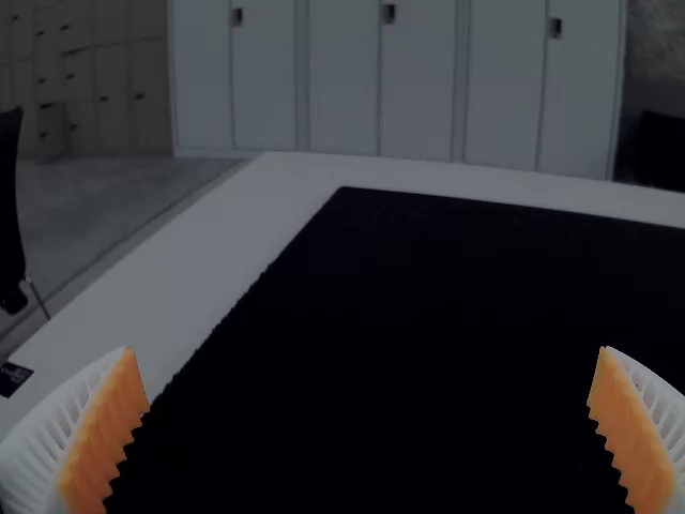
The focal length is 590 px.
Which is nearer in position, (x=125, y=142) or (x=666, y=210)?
(x=666, y=210)

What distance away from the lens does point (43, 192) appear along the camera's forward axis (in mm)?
3264

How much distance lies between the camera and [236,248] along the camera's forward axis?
0.724 metres

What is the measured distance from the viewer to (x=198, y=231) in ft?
2.543

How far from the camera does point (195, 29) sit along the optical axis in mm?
3509

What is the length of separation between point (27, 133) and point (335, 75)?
108.31 inches

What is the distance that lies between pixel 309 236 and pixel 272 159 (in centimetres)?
43.8

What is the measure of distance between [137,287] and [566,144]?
124.91 inches

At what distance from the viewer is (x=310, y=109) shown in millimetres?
3611

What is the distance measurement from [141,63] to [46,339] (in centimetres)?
373.2

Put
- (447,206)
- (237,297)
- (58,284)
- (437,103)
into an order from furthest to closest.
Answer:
(437,103), (58,284), (447,206), (237,297)

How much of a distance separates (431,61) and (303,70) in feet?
2.654

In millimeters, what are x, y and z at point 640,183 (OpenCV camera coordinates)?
(1815, -570, 3601)

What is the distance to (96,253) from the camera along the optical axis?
2451 mm

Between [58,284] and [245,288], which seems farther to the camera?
[58,284]

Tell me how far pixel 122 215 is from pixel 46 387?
8.816 ft

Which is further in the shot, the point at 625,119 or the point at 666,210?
the point at 625,119

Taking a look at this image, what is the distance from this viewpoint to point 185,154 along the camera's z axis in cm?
390.8

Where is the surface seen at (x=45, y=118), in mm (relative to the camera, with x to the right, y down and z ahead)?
(-2583, -1175, 3814)

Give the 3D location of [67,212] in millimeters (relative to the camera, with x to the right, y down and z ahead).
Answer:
(-1746, -314, 2939)

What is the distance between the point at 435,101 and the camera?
11.231 feet

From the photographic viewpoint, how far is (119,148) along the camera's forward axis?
3.960 metres

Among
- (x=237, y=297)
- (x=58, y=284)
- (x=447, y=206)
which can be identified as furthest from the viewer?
(x=58, y=284)
